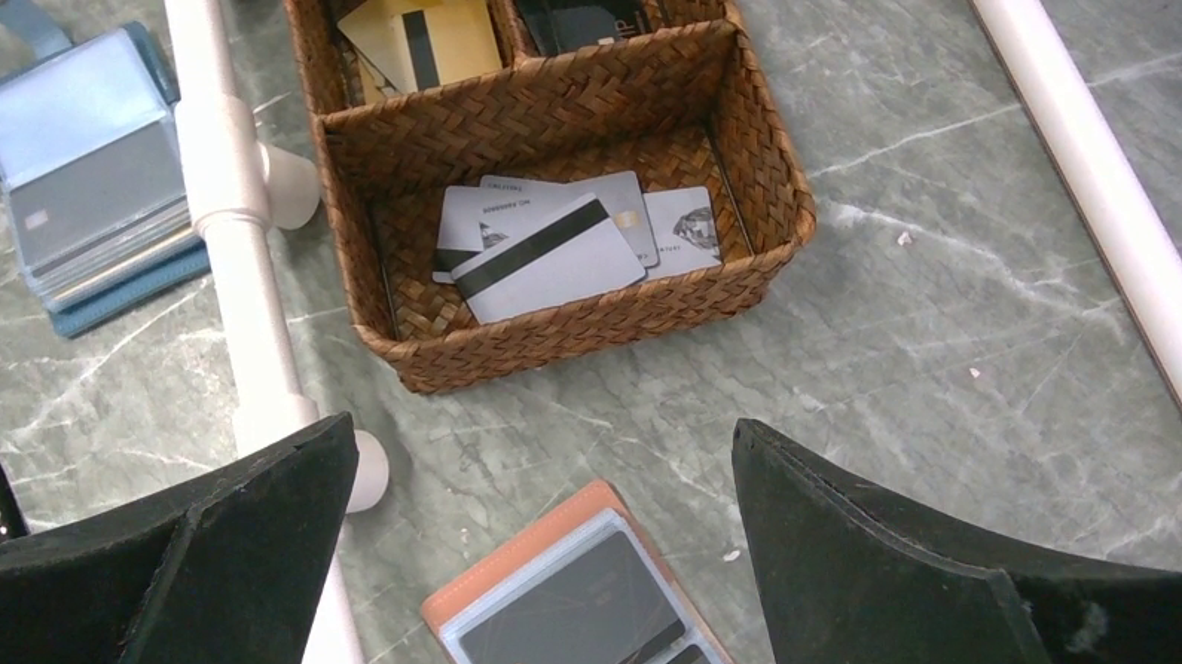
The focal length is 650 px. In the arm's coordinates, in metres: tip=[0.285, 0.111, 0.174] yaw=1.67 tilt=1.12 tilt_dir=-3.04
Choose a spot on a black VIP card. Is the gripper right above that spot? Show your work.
Black VIP card: at (591, 623)
Where the gripper would land: (560, 477)
Error right in the image: about 0.014 m
Error up in the image: about -0.065 m
Image right, in the arm's axes = (cos(yaw), sin(yaw)) = (cos(1.67), sin(1.67)) = (-0.099, 0.995)
Image up, in the arm's axes = (-sin(yaw), cos(yaw)) = (-0.995, -0.099)
Move = error right * image right + error up * image up = 0.014 * (-0.099, 0.995) + (-0.065) * (-0.995, -0.099) = (0.063, 0.020) m
Target = tip + move = (0.285, 0.111) + (0.063, 0.020) = (0.348, 0.131) m
Length of the move = sqrt(0.063^2 + 0.020^2) = 0.066 m
Lined up (within 0.02 m)? 0.066 >= 0.02, so no
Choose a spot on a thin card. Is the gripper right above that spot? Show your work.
Thin card: at (681, 214)
Where the gripper would land: (560, 477)
Error right in the image: about 0.064 m
Error up in the image: about 0.134 m
Image right, in the arm's axes = (cos(yaw), sin(yaw)) = (cos(1.67), sin(1.67)) = (-0.099, 0.995)
Image up, in the arm's axes = (-sin(yaw), cos(yaw)) = (-0.995, -0.099)
Move = error right * image right + error up * image up = 0.064 * (-0.099, 0.995) + 0.134 * (-0.995, -0.099) = (-0.140, 0.050) m
Target = tip + move = (0.285, 0.111) + (-0.140, 0.050) = (0.145, 0.161) m
Length of the move = sqrt((-0.140)^2 + 0.050^2) = 0.149 m
Lined up (within 0.02 m)? 0.149 >= 0.02, so no
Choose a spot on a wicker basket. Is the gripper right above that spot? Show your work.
Wicker basket: at (647, 104)
Where the gripper would land: (560, 477)
Error right in the image: about 0.045 m
Error up in the image: about 0.181 m
Image right, in the arm's axes = (cos(yaw), sin(yaw)) = (cos(1.67), sin(1.67)) = (-0.099, 0.995)
Image up, in the arm's axes = (-sin(yaw), cos(yaw)) = (-0.995, -0.099)
Move = error right * image right + error up * image up = 0.045 * (-0.099, 0.995) + 0.181 * (-0.995, -0.099) = (-0.185, 0.027) m
Target = tip + move = (0.285, 0.111) + (-0.185, 0.027) = (0.100, 0.138) m
Length of the move = sqrt((-0.185)^2 + 0.027^2) = 0.187 m
Lined up (within 0.02 m)? 0.187 >= 0.02, so no
